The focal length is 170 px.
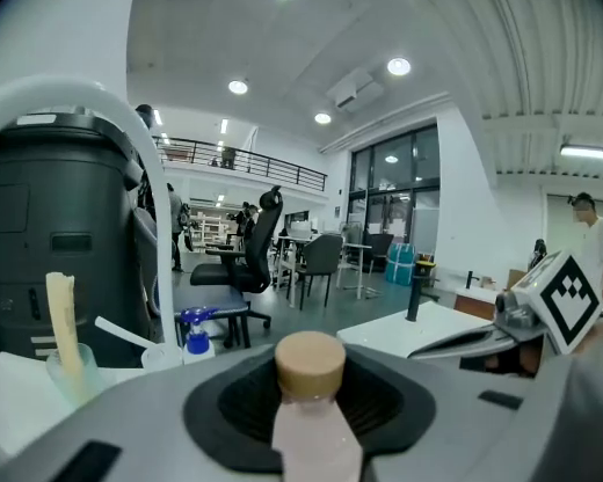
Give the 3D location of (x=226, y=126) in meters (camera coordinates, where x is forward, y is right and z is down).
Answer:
(4.804, -2.312, -3.601)

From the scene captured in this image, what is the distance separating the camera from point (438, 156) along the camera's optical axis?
3.65m

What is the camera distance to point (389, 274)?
11.458ft

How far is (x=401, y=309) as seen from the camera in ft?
6.18

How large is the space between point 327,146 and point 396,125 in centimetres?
248.9

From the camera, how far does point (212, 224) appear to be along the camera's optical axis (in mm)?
4707

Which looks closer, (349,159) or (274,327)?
(274,327)

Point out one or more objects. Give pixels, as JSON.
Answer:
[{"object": "tan cap", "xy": [310, 365]}]

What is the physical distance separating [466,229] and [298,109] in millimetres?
5527

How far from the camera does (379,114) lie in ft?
13.97

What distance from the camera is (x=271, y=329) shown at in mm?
1246

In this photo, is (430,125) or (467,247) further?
(430,125)

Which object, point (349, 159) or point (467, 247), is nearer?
point (467, 247)

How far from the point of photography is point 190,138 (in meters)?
4.43

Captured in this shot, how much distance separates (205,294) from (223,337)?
0.50 m

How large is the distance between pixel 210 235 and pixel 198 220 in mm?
549

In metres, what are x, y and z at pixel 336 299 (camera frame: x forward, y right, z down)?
(2.103, 0.450, 0.741)

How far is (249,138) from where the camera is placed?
207.18 inches
